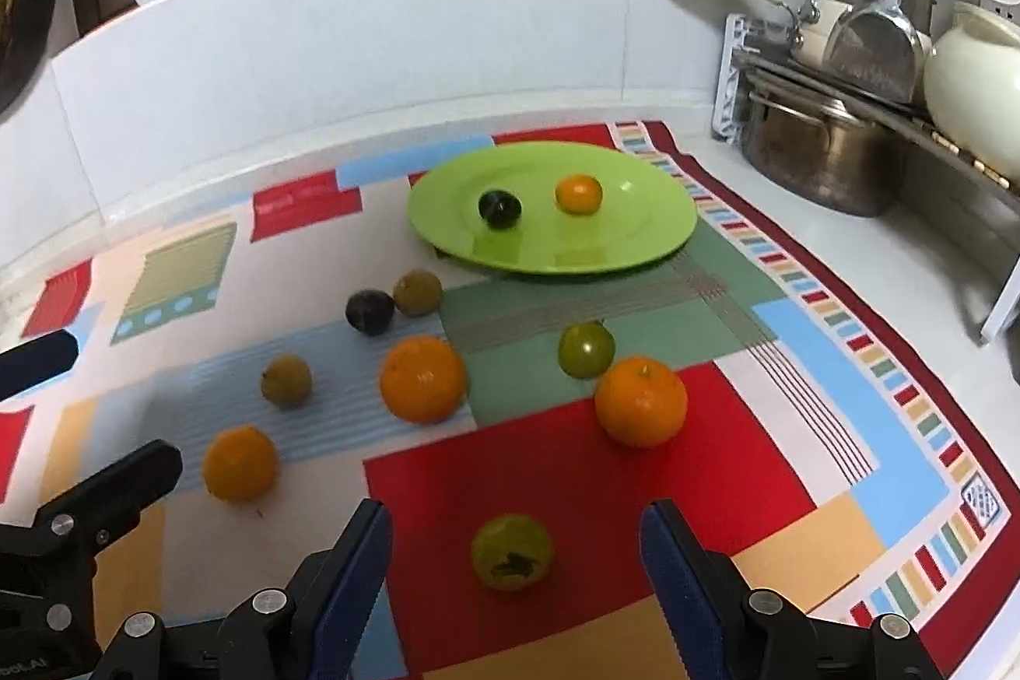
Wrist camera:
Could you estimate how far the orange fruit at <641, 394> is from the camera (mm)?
Somewhere near 197 mm.
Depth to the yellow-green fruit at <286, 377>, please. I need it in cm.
Looks like 22.3 cm.
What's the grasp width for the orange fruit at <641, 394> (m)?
Just about 0.041 m.
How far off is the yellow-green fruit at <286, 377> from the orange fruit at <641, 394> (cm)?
Best guess: 17.1 cm.
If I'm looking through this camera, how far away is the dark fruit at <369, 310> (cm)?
25.6 cm from the camera.
